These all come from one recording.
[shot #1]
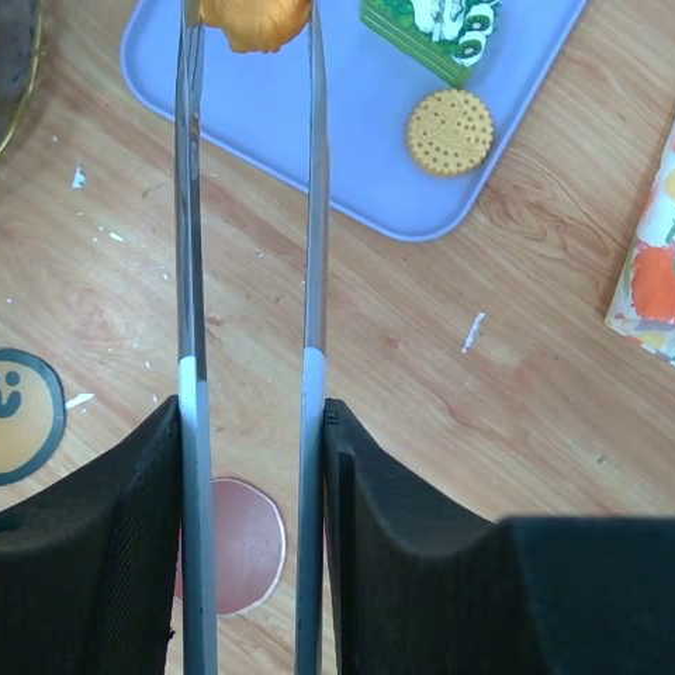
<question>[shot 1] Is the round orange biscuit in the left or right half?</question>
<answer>Right</answer>
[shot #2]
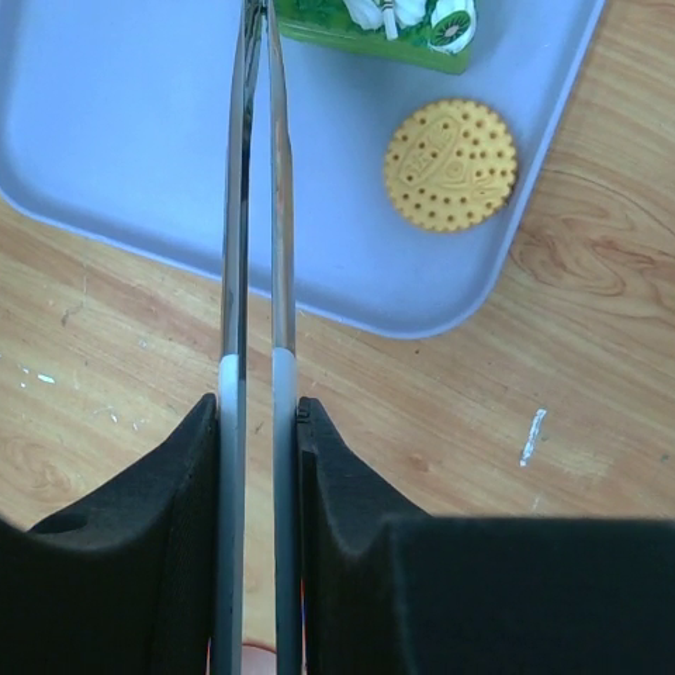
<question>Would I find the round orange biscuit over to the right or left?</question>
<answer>Right</answer>
